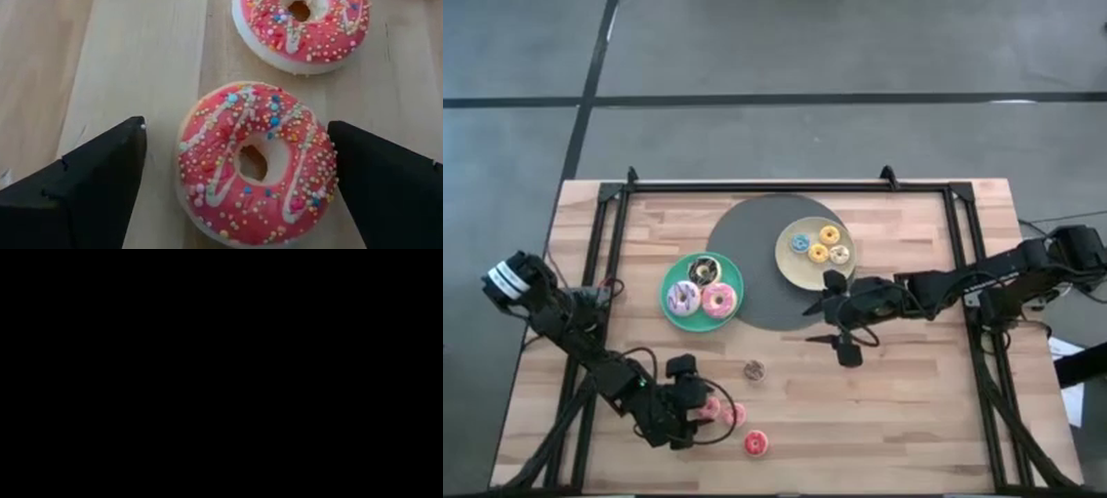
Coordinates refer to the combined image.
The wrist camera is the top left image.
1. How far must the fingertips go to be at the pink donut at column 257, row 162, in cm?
1.0cm
